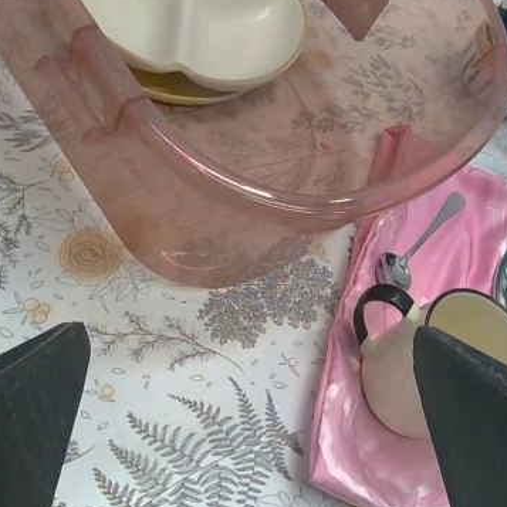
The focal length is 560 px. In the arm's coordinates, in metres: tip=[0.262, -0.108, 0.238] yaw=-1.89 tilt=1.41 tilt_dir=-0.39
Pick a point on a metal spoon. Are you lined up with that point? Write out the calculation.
Metal spoon: at (394, 271)
Spot straight below the gripper: (108, 469)
Gap right in the image ≈ 0.202 m
Gap up in the image ≈ 0.160 m
Image right, in the arm's axes = (cos(yaw), sin(yaw)) = (cos(-1.89), sin(-1.89)) = (-0.314, -0.949)
Image up, in the arm's axes = (-sin(yaw), cos(yaw)) = (0.949, -0.314)
Move = gap right × image right + gap up × image up = 0.202 × (-0.314, -0.949) + 0.160 × (0.949, -0.314) = (0.088, -0.242) m
New position = tip + move = (0.262, -0.108) + (0.088, -0.242) = (0.350, -0.350) m
Distance to move = √(0.088² + (-0.242)²) = 0.258 m
Lined up (within 0.02 m)? 0.258 ≥ 0.02, so no
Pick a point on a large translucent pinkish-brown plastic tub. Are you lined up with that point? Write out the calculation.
Large translucent pinkish-brown plastic tub: at (216, 193)
Spot straight below the gripper: (108, 469)
Gap right in the image ≈ 0.008 m
Gap up in the image ≈ 0.092 m
Image right, in the arm's axes = (cos(yaw), sin(yaw)) = (cos(-1.89), sin(-1.89)) = (-0.314, -0.949)
Image up, in the arm's axes = (-sin(yaw), cos(yaw)) = (0.949, -0.314)
Move = gap right × image right + gap up × image up = 0.008 × (-0.314, -0.949) + 0.092 × (0.949, -0.314) = (0.085, -0.036) m
New position = tip + move = (0.262, -0.108) + (0.085, -0.036) = (0.347, -0.144) m
Distance to move = √(0.085² + (-0.036)²) = 0.092 m
Lined up (within 0.02 m)? 0.092 ≥ 0.02, so no
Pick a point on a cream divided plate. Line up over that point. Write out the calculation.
Cream divided plate: at (195, 2)
Spot straight below the gripper: (108, 469)
Gap right in the image ≈ 0.013 m
Gap up in the image ≈ 0.356 m
Image right, in the arm's axes = (cos(yaw), sin(yaw)) = (cos(-1.89), sin(-1.89)) = (-0.314, -0.949)
Image up, in the arm's axes = (-sin(yaw), cos(yaw)) = (0.949, -0.314)
Move = gap right × image right + gap up × image up = 0.013 × (-0.314, -0.949) + 0.356 × (0.949, -0.314) = (0.334, -0.124) m
New position = tip + move = (0.262, -0.108) + (0.334, -0.124) = (0.596, -0.232) m
Distance to move = √(0.334² + (-0.124)²) = 0.356 m
Lined up before the move (within 0.02 m)? 0.356 ≥ 0.02, so no
